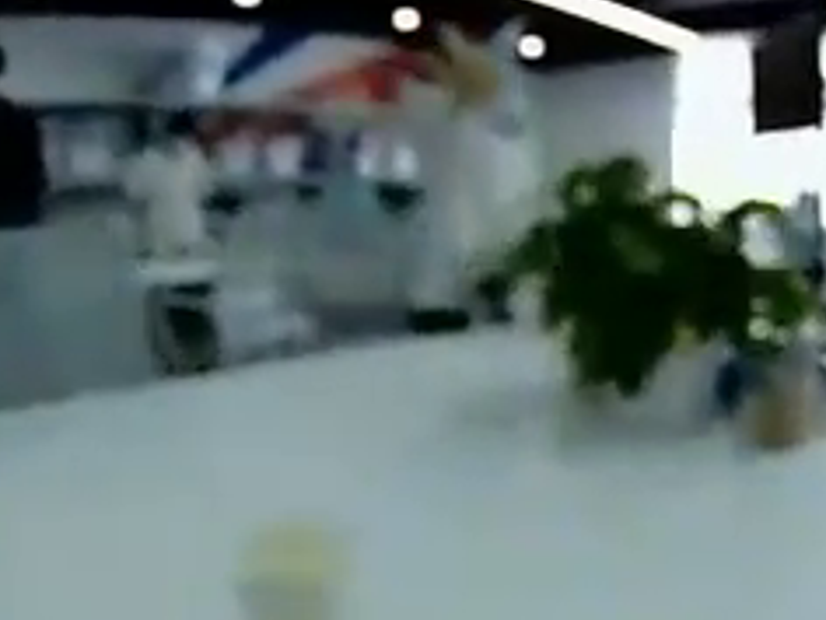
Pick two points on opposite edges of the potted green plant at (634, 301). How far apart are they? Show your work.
Actual size ≈ 24.7 cm
Endpoints: (569, 367), (720, 216)
Apparent size = √((720 - 569)² + (367 - 216)²) = 214 px
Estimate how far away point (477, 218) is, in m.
1.590
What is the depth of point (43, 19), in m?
4.069
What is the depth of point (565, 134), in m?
6.677
